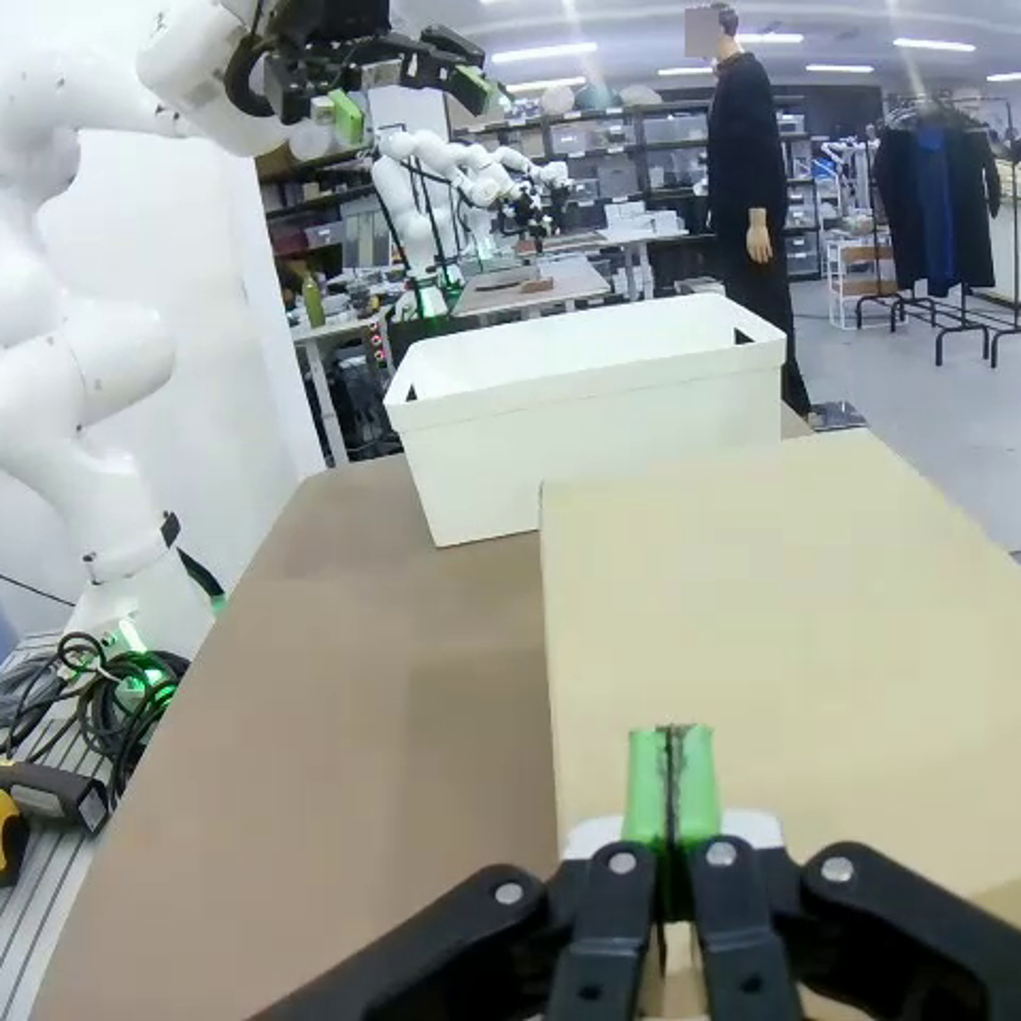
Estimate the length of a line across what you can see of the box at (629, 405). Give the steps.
Physical size ≈ 32.8 cm
Opposite edges: (405, 449), (779, 377)
Apparent size = √((779 - 405)² + (449 - 377)²) = 381 px
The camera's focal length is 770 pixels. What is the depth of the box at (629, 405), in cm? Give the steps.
Distance from the camera = focal length × physical size / apparent size = 770 × 32.8 / 381 = 66.3 cm
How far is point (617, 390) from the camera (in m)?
0.637
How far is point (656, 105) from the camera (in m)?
4.812
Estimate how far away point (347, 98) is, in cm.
42.2
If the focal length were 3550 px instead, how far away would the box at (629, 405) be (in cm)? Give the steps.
Distance from the camera = focal length × physical size / apparent size = 3550 × 32.8 / 381 = 305.6 cm
